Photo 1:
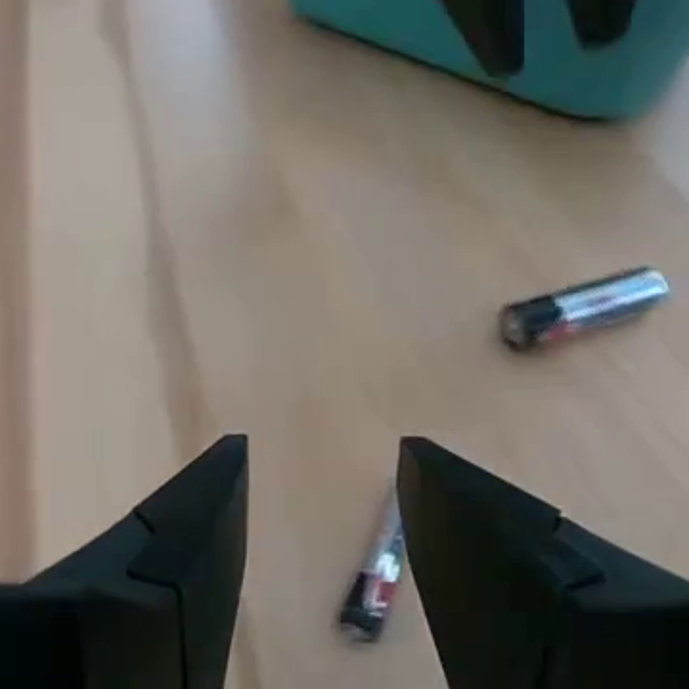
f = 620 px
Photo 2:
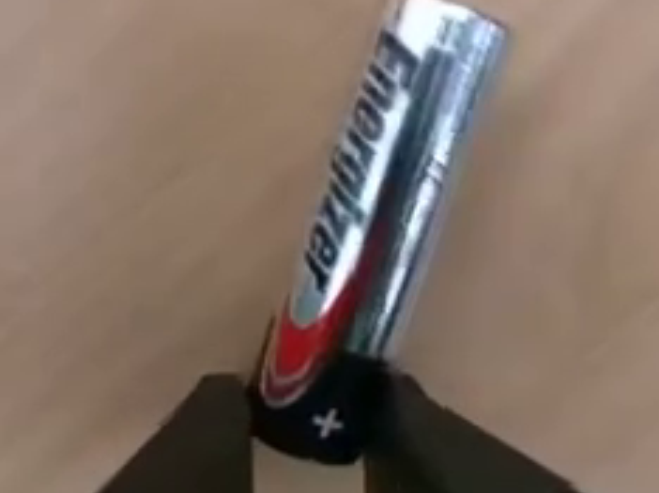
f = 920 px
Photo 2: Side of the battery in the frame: right.
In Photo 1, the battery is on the right.
